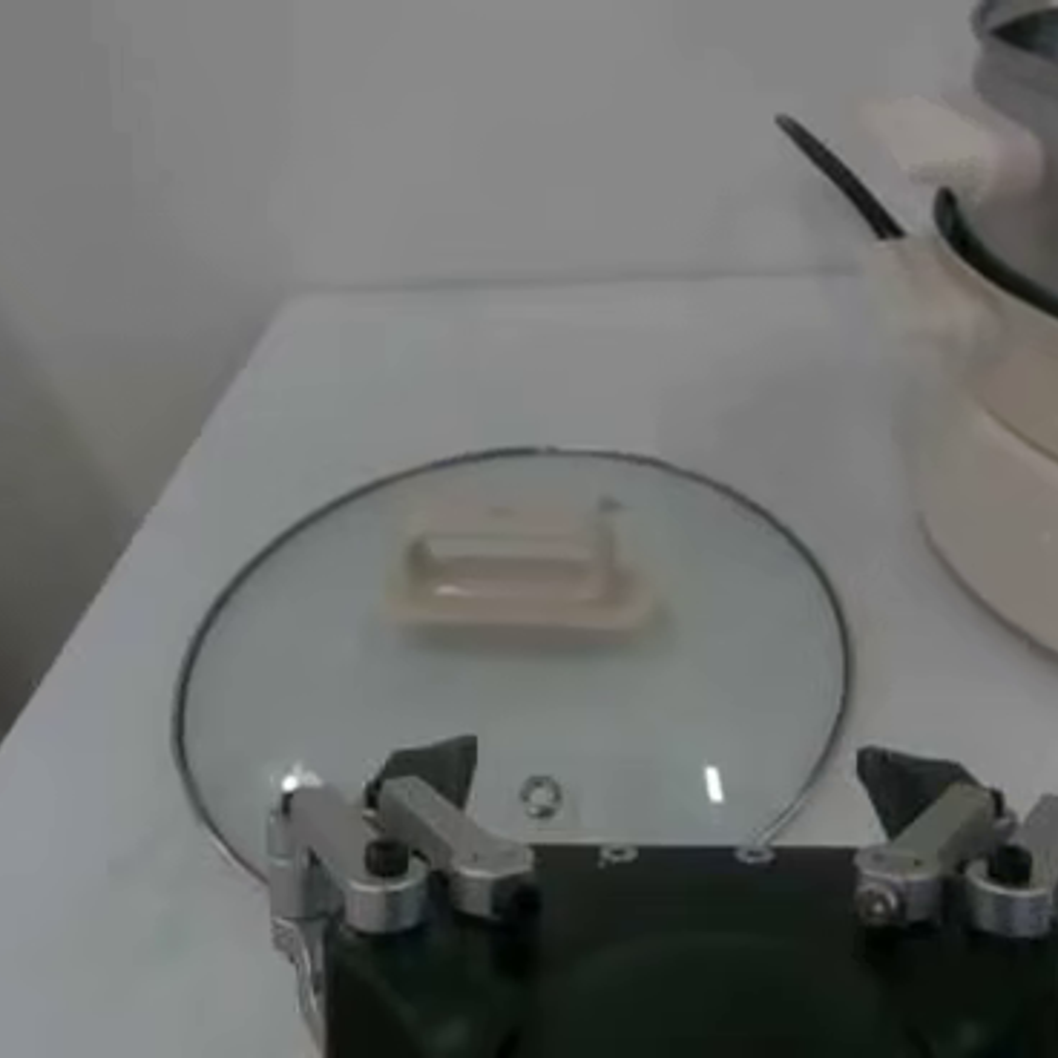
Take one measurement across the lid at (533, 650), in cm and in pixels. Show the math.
Real size ≈ 28.4 cm
Edge pixels: (185, 667), (845, 636)
Size in pixels = √((845 − 185)² + (667 − 636)²) = 661 px
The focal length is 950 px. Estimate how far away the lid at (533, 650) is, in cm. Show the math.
Distance from the camera = focal length × real size ÷ size in pixels = 950 × 28.4 ÷ 661 = 40.8 cm
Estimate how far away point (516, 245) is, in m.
0.673
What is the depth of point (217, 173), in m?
0.639
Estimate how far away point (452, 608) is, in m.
0.387
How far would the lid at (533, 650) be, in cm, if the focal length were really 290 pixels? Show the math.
Distance from the camera = focal length × real size ÷ size in pixels = 290 × 28.4 ÷ 661 = 12.5 cm
